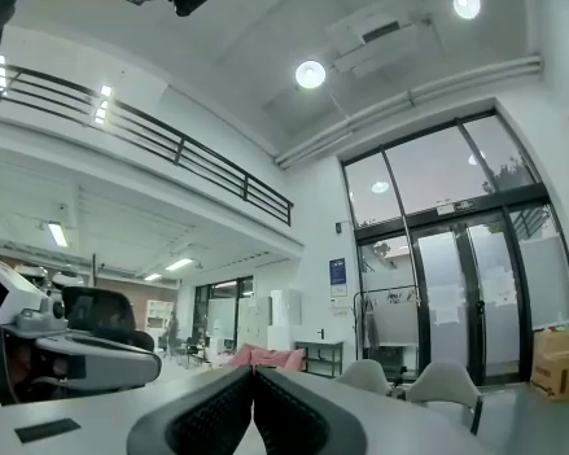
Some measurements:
The surface at [268, 345] or the surface at [436, 283]: which one is nearer the camera?
=> The surface at [436, 283].
How far are the surface at [196, 245] and the surface at [268, 345] from each other (meters)?
=> 2.44 m.
ok so the surface at [175, 193] and the surface at [160, 270], which one is further away from the camera in this shot
=> The surface at [160, 270].
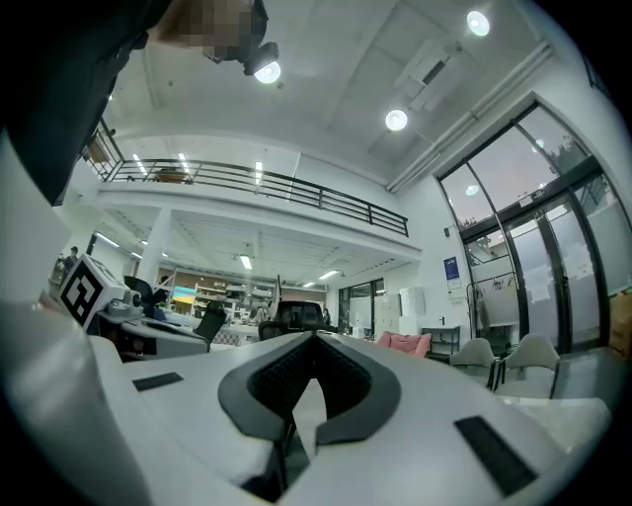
The surface at [351, 216] or the surface at [368, 317]: which one is nearer the camera?
=> The surface at [351, 216].
How far are the surface at [252, 169] and the surface at [239, 200] from each other (meters)?
=> 1.03 m.
ok so the surface at [252, 169] and the surface at [239, 200], which one is further away from the camera in this shot
=> The surface at [252, 169].
